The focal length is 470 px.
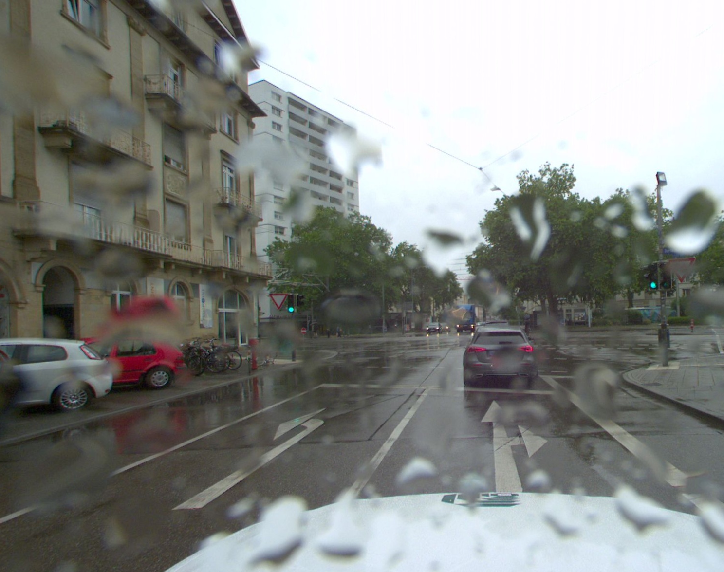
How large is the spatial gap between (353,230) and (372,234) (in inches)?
130

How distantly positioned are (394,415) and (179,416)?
8.52 metres

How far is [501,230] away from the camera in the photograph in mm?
54500

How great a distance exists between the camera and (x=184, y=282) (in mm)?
25700

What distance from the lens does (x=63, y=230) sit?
1821 cm

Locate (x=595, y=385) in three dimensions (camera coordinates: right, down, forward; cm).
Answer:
(531, 223, 975)

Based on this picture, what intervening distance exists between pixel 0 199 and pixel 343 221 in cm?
6616

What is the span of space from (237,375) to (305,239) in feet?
208

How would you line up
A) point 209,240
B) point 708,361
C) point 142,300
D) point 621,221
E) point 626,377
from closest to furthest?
point 626,377 → point 708,361 → point 142,300 → point 209,240 → point 621,221

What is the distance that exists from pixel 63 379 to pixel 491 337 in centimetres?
880

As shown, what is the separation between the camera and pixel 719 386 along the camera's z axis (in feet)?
24.8

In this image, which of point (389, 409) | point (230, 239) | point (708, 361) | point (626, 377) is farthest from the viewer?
point (230, 239)

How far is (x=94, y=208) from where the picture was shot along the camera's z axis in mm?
21114

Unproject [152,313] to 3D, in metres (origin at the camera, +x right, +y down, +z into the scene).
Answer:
(-8.69, 1.27, 23.32)

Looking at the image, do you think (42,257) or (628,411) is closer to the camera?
(628,411)

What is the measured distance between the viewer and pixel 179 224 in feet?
85.6

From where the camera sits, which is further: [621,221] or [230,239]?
[621,221]

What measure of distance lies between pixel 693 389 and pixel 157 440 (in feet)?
43.2

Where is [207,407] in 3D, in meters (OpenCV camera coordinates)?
(-5.04, 4.17, 17.78)

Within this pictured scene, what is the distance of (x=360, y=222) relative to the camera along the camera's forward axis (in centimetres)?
8291

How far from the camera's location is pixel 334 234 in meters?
76.1

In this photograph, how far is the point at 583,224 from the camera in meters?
49.2

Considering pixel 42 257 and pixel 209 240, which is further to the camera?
pixel 209 240
